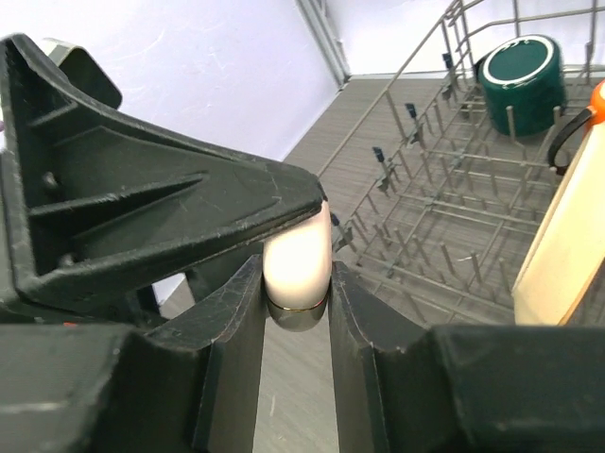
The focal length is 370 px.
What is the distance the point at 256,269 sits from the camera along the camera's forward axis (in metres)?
0.127

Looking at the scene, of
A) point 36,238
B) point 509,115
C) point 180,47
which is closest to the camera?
point 36,238

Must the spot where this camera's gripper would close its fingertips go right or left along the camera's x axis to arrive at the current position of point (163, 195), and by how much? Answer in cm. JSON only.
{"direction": "left", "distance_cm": 3.9}

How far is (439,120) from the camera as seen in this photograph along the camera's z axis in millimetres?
551

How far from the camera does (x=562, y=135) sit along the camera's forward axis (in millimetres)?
350

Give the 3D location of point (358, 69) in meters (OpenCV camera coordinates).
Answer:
(0.127, -0.363, 0.853)

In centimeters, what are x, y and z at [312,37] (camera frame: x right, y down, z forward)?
(1.8, -40.9, 79.7)

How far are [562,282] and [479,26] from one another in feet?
1.630

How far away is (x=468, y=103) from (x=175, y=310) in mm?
571

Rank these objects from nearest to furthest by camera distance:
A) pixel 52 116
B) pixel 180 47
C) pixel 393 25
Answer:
pixel 52 116 < pixel 180 47 < pixel 393 25

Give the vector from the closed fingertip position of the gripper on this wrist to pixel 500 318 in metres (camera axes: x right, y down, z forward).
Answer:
(0.204, 0.077, 0.226)

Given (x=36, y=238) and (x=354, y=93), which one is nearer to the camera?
(x=36, y=238)

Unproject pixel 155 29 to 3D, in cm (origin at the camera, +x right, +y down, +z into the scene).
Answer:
(-24.0, -31.8, 59.3)

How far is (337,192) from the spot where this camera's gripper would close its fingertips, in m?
0.472

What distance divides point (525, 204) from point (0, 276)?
1.537 ft

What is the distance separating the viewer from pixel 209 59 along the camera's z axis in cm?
66.6

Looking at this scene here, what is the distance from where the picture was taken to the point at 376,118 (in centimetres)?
68.5

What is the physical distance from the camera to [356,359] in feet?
0.203

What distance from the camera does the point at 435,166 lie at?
0.541m

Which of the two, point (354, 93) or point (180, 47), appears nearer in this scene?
point (180, 47)

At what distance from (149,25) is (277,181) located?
0.614 meters

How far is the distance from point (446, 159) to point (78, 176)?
514 mm

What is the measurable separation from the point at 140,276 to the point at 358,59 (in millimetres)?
844

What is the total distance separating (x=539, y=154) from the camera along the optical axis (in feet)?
1.457

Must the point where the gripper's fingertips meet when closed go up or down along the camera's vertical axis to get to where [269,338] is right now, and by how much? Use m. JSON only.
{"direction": "down", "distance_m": 0.135}

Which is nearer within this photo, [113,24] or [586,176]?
[586,176]

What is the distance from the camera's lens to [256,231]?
107 mm
